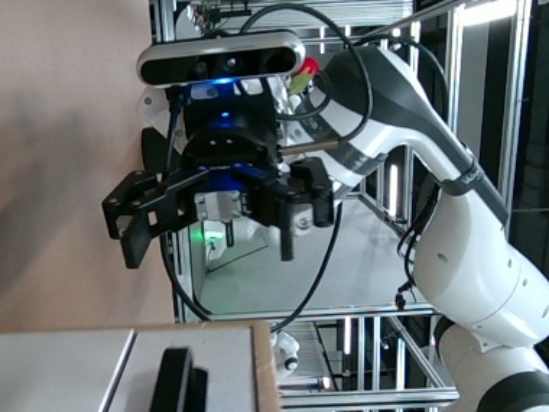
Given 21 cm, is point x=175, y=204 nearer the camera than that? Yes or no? No.
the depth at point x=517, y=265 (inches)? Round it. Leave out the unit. 27
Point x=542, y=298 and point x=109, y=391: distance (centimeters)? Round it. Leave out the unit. 60
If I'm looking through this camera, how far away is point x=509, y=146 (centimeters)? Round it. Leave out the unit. 193
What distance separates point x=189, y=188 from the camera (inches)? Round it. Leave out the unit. 16
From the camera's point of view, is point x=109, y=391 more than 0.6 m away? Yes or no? No.
